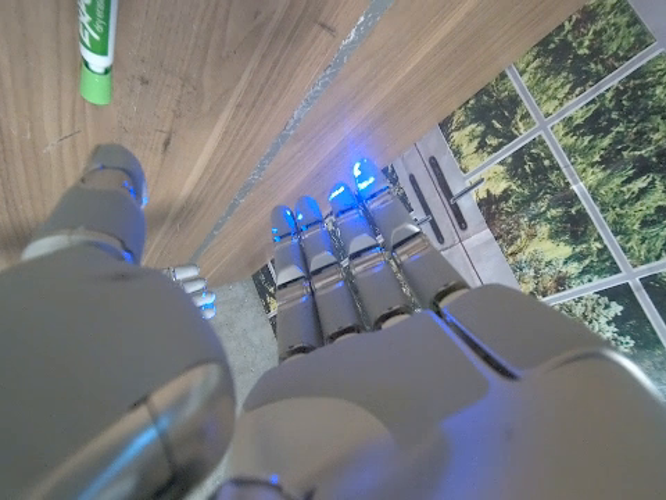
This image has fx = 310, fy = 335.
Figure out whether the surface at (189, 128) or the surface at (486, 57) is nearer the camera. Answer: surface at (189, 128)
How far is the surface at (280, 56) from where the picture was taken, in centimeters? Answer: 26.3
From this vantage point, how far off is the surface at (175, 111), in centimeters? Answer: 27.3
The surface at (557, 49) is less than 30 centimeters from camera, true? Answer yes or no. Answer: no
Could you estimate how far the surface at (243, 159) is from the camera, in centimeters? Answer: 37.5
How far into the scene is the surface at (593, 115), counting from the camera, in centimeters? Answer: 36.7
